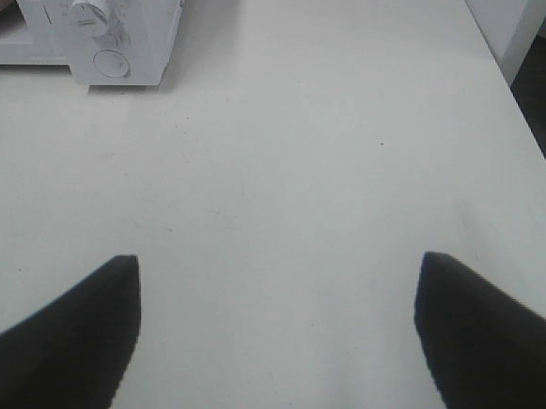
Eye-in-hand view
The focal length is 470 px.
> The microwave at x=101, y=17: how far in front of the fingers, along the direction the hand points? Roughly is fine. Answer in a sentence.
Measured along the approach axis, the fingertips are short of the microwave at x=101, y=17 by 36 cm.
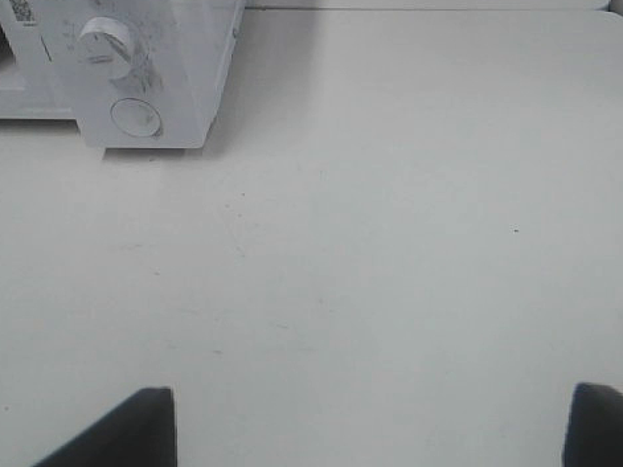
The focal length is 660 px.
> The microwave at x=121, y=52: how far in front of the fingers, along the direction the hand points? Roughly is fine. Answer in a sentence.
Measured along the approach axis, the fingertips are short of the microwave at x=121, y=52 by 36 cm.
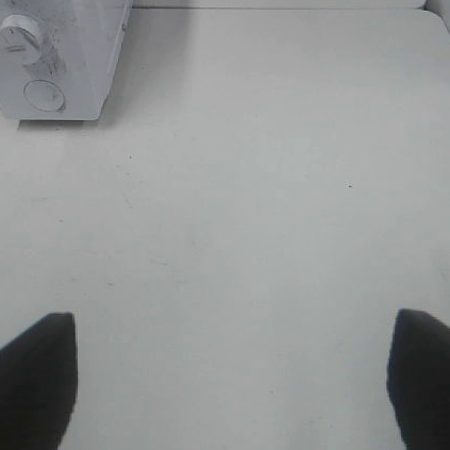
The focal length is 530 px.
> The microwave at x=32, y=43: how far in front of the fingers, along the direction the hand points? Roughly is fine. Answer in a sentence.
Measured along the approach axis, the fingertips are short of the microwave at x=32, y=43 by 36 cm.
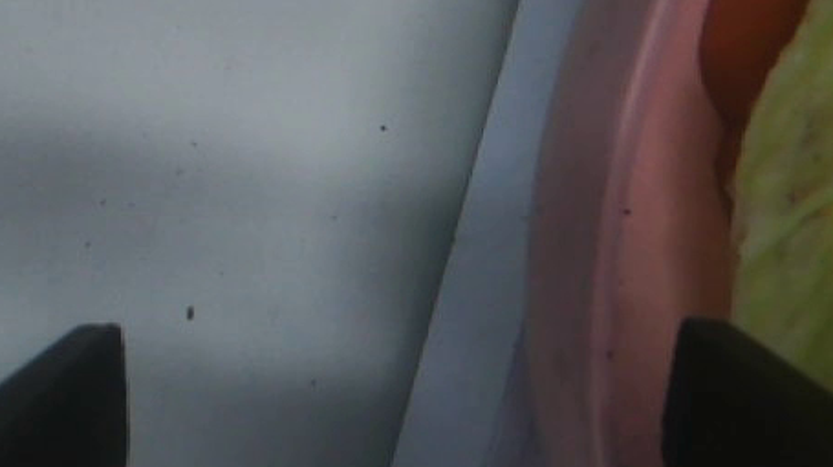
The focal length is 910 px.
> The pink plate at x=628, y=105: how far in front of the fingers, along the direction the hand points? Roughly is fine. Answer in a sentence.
Measured along the approach axis, the fingertips are short of the pink plate at x=628, y=105 by 2 cm.
